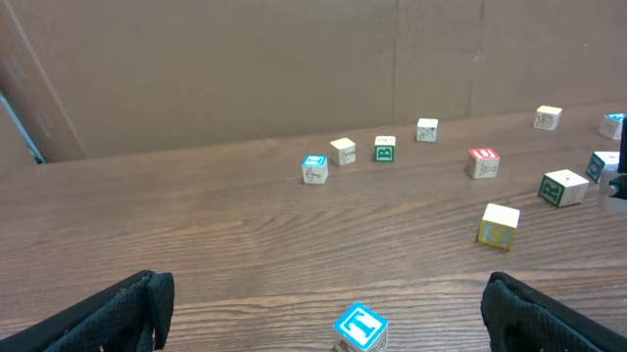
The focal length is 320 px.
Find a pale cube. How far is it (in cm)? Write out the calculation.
Position in the image: (484, 159)
Edge pixels: (482, 148), (482, 178)
Size in the image = 178 - 148 = 30 px
Actual size: about 4.1 cm
Distance = focal length * actual size / size in the image = 320 * 4.1 / 30 = 43.7 cm
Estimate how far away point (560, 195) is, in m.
0.358
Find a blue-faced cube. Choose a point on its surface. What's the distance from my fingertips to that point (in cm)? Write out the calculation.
Where the fingertips would meet: at (311, 289), depth: about 9.5 cm
Blue-faced cube: at (360, 327), depth: about 22.8 cm
Ahead = object depth - fingertip depth = 22.8 - 9.5 = 13.3 cm
Right of the fingertips: about 3.4 cm
Down from the fingertips: about 7.5 cm
Total distance = sqrt(ahead^2 + right^2 + down^2) = sqrt(13.3^2 + 3.4^2 + 7.5^2) = 15.6 cm
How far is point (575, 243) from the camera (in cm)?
31.6
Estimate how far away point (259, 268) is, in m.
0.332
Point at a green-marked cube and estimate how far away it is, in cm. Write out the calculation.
Position in the image: (384, 141)
Edge pixels: (385, 136), (385, 161)
Size in the image = 161 - 136 = 25 px
Actual size: about 4.0 cm
Distance = focal length * actual size / size in the image = 320 * 4.0 / 25 = 51.2 cm
